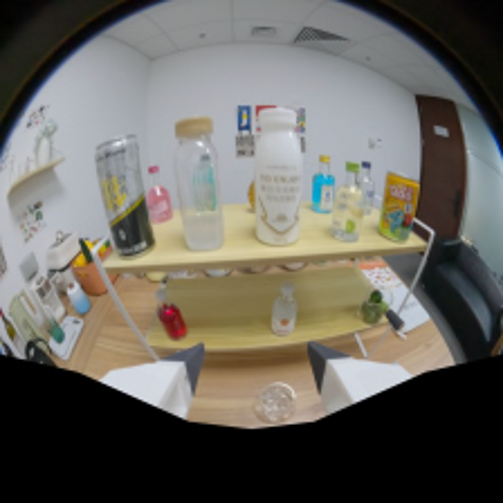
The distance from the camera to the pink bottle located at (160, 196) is 289 millimeters.
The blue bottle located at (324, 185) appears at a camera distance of 289 millimeters.
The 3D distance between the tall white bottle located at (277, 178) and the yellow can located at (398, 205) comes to 168 millimeters.
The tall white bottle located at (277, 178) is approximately 48 millimeters in width.
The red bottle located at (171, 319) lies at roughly 275 millimeters from the camera.
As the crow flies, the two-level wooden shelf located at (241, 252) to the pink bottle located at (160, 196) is 184 millimeters.
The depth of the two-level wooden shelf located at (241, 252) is 212 millimeters.
